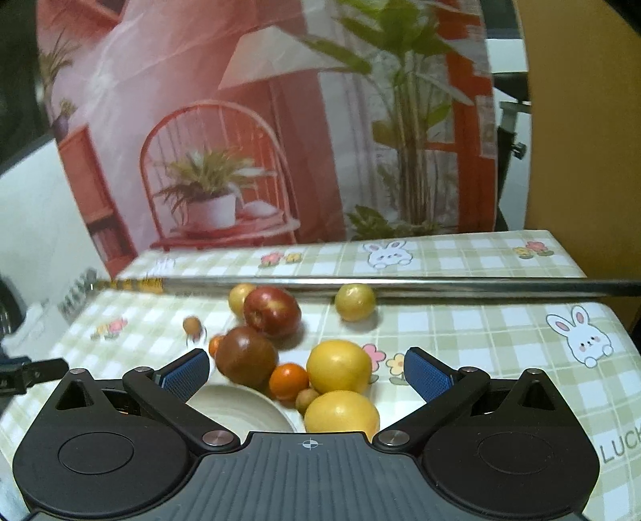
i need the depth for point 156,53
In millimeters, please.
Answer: 517 mm
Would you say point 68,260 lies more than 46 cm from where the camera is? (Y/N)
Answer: Y
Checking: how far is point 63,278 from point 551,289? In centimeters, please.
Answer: 178.4 cm
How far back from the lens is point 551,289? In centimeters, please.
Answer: 30.6 cm
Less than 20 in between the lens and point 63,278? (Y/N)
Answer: N
